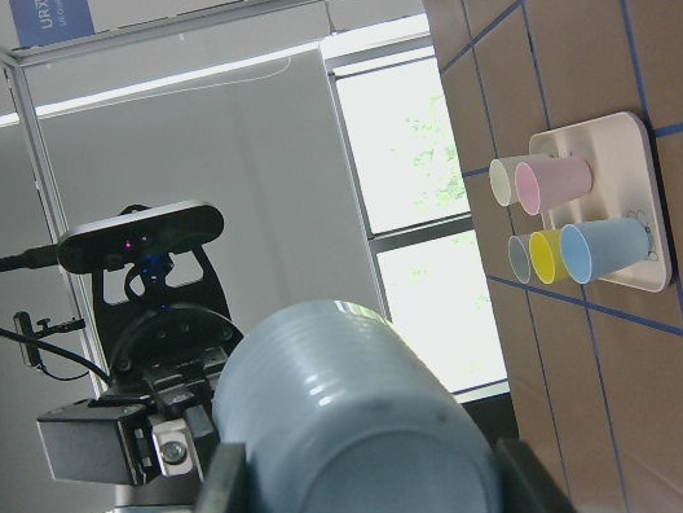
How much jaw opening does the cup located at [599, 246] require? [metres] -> Around 0.065 m across.
